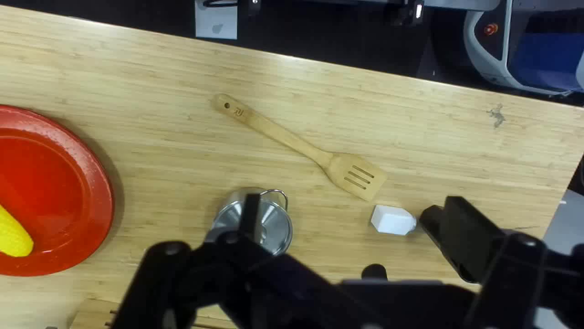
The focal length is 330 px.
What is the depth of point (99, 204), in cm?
48.4
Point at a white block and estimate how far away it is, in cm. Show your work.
Location: (392, 220)
Edge pixels: (371, 217), (416, 224)
Span in pixels = sqrt((416 - 371)^2 + (224 - 217)^2) = 46 px
Actual span: about 7.5 cm
Distance from the camera = focal length * actual span / span in pixels = 330 * 7.5 / 46 = 53.8 cm
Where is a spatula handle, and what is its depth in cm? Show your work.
Location: (228, 105)
Edge pixels: (213, 98), (329, 160)
Span in pixels = sqrt((329 - 213)^2 + (160 - 98)^2) = 132 px
Actual span: about 19.9 cm
Distance from the camera = focal length * actual span / span in pixels = 330 * 19.9 / 132 = 49.7 cm
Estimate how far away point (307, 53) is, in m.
1.234
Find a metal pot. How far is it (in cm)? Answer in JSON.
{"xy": [272, 213], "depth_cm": 48.4}
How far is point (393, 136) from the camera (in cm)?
53.7
